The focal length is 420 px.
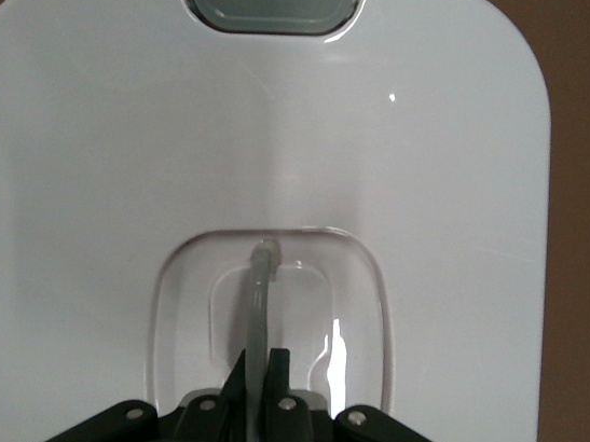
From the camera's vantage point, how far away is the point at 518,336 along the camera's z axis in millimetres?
190

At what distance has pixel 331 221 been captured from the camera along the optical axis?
183 millimetres

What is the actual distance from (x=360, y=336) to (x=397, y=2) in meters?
0.146

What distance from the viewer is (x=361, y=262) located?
188 mm

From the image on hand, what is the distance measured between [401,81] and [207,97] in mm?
84

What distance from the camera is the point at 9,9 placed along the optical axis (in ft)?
0.529

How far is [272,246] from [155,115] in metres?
0.075

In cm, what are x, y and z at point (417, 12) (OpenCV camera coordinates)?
(5.2, -8.8, 17.9)

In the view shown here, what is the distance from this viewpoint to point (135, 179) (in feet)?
0.588

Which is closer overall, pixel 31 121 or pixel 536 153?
pixel 31 121

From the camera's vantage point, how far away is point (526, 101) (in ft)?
0.615

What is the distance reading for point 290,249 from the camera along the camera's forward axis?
0.608 feet

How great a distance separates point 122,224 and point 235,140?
0.200 ft

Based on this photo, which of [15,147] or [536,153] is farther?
[536,153]

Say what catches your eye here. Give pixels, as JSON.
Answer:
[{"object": "clear handle", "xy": [259, 290]}]

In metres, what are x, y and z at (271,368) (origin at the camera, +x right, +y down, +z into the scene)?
(-0.008, 0.051, 0.145)

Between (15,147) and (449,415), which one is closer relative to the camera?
(15,147)

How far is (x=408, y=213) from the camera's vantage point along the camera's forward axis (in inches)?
7.34
